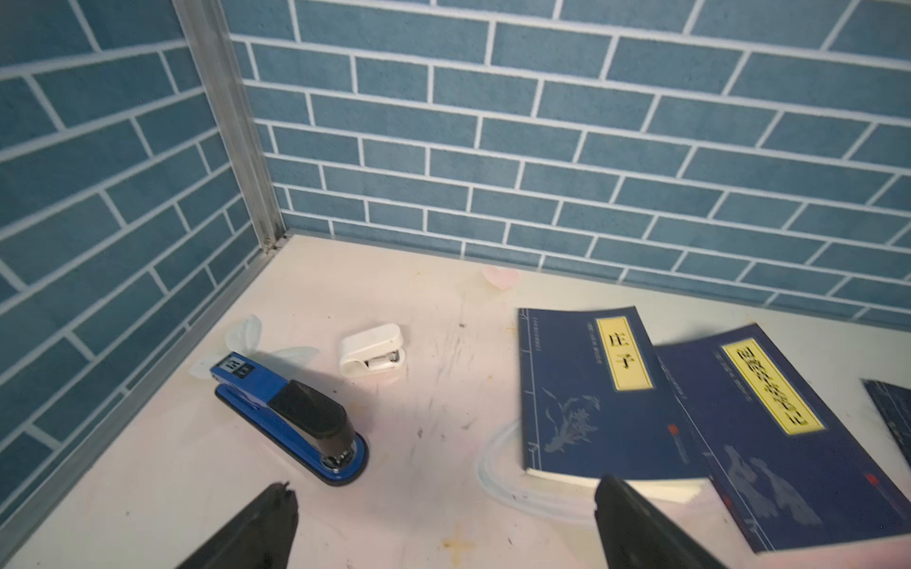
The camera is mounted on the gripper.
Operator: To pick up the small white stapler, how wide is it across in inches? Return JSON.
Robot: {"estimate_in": 2.3}
